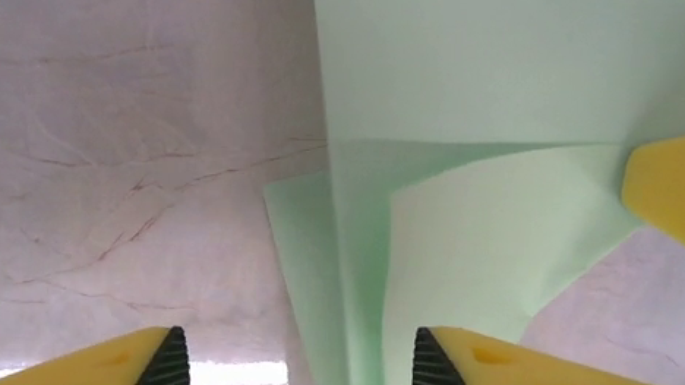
Query: My fingers vs the paper at 493,236: how far apart, left to right?
Result: Maybe 54 mm right.
Query: tcp to the paper at 493,236 along the approach axis, how far
Result: Approx. 62 mm.
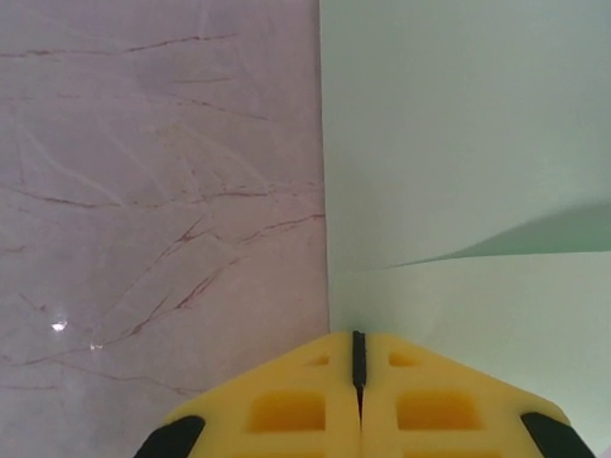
Query: My fingers vs the paper at 544,46: how far apart, left to right?
Result: Maybe 34 mm right.
Query: tcp to the paper at 544,46 along the approach axis, how far
Result: Approx. 24 mm.
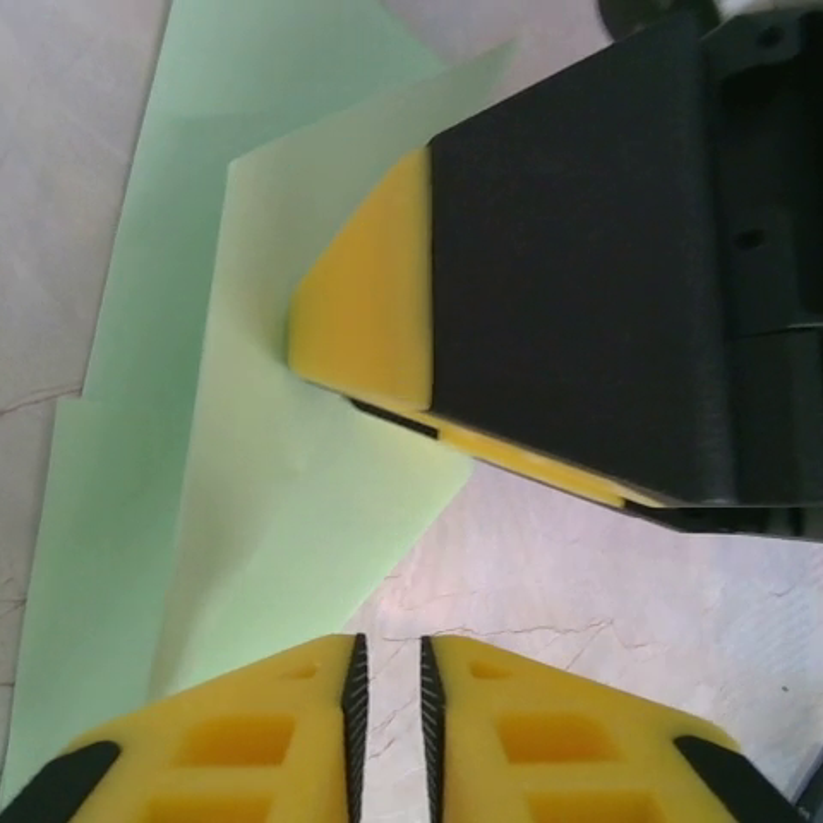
Query: My fingers vs the pale green paper sheet at 312,492: how far apart, left to right?
Result: Maybe 16 mm left.
Query: tcp to the pale green paper sheet at 312,492 along the approach axis, how far
Result: Approx. 51 mm.
